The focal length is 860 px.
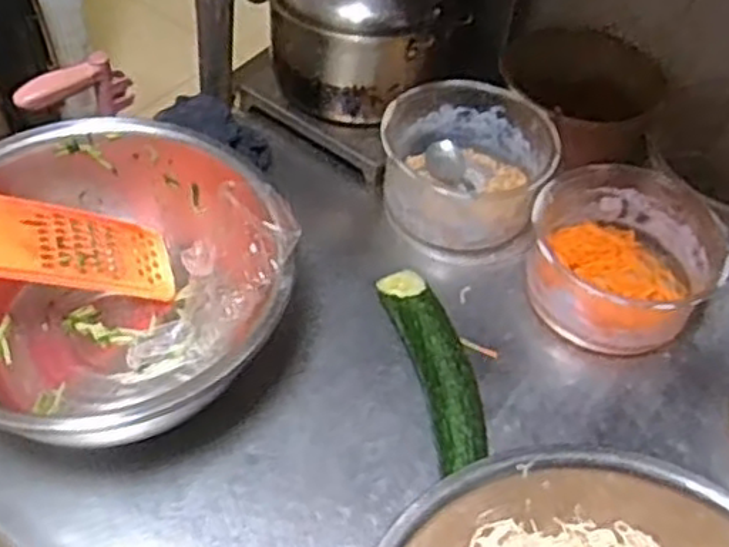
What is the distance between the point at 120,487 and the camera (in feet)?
2.326

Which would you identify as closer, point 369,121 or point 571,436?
point 571,436

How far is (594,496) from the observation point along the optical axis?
0.651 metres

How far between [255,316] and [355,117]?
0.332m

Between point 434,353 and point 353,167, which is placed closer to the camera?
point 434,353

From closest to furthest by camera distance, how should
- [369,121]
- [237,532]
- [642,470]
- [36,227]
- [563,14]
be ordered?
[642,470] < [237,532] < [36,227] < [369,121] < [563,14]

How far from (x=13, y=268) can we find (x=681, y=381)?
61.5cm

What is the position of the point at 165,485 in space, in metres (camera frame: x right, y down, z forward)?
(-0.166, 0.177, 0.715)

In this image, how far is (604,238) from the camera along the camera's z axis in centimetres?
90.6

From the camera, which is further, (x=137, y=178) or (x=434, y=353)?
(x=137, y=178)

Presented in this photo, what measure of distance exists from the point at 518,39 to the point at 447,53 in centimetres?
14.2

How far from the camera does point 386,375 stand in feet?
2.604

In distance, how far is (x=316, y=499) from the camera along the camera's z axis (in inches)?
28.04

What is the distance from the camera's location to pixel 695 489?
0.623 metres

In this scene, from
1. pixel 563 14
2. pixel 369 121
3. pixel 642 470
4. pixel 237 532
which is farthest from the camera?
pixel 563 14

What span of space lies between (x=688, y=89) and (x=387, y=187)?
1.167ft

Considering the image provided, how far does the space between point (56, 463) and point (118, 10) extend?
1828 millimetres

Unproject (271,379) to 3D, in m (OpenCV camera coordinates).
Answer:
(-0.084, 0.096, 0.778)

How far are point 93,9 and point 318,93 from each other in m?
1.614

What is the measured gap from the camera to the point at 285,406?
0.765 m

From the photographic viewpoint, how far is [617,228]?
3.024 ft

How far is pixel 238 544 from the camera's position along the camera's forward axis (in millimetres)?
689

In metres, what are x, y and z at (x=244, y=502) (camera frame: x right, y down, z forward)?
(-0.099, 0.188, 0.708)
